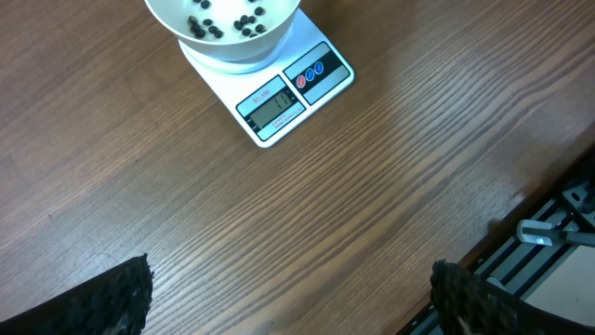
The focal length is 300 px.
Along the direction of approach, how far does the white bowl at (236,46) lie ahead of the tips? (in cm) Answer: approximately 24.0 cm
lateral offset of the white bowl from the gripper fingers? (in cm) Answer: left by 6.0 cm
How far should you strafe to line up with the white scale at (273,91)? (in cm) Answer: left by 3.0 cm
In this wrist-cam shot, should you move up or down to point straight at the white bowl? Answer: up
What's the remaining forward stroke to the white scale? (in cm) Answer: approximately 29.5 cm
